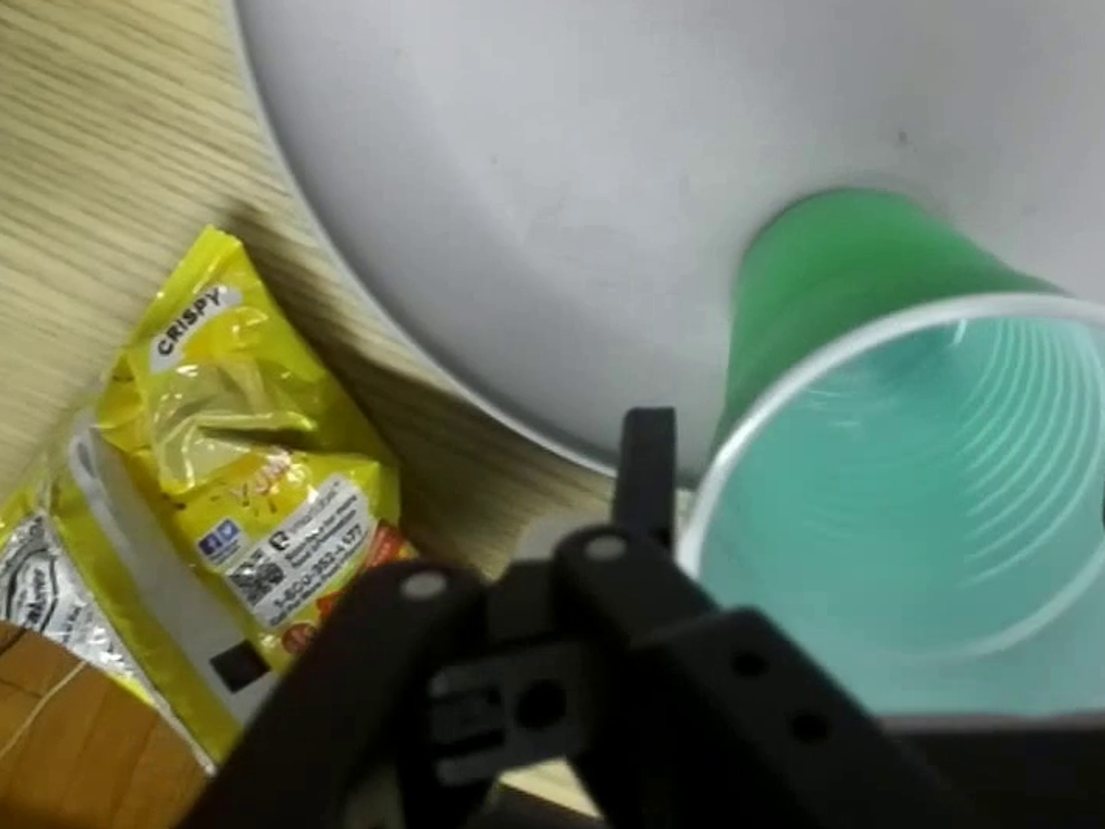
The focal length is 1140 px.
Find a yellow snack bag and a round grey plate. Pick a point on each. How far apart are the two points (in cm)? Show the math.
Yellow snack bag: pixel (191, 523), depth ≈ 25.9 cm
Round grey plate: pixel (626, 16), depth ≈ 25.5 cm
Difference across the image ≈ 15.1 cm
Depth difference = 25.9 - 25.5 = 0.4 cm
Total distance = sqrt(difference across the image^2 + depth difference^2) = sqrt(15.1^2 + 0.4^2) = 15.1 cm
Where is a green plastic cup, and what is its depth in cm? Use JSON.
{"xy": [896, 520], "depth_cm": 23.8}
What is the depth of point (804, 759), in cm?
8.5
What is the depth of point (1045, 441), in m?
0.228
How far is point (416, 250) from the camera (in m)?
0.272
